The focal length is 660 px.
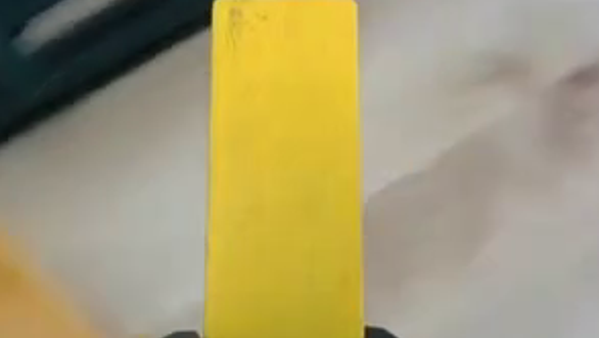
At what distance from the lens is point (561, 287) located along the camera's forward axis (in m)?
0.24

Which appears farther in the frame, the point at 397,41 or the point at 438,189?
the point at 397,41

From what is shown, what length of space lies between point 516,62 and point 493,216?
0.06 m

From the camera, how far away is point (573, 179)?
0.830ft

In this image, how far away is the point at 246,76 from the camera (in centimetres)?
10.6

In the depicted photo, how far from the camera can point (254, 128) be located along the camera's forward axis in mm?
103

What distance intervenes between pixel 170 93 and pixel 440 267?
12.1 cm

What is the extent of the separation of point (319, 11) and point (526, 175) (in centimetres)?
16.5

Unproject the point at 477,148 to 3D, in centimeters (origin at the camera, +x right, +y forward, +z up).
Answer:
(6.4, 25.6, 0.7)

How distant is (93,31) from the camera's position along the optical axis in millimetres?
258

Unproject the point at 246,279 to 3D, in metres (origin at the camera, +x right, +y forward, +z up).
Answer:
(-0.008, 0.097, -0.016)

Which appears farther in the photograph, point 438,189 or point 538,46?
point 538,46

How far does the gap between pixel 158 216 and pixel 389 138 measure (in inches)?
3.58

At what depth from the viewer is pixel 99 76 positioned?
0.855 feet

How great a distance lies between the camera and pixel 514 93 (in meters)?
0.27

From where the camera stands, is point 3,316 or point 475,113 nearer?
point 3,316

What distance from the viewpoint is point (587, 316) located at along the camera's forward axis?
0.23m

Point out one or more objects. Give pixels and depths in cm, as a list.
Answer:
- flat yellow wooden bar block (281, 201): 10.0 cm
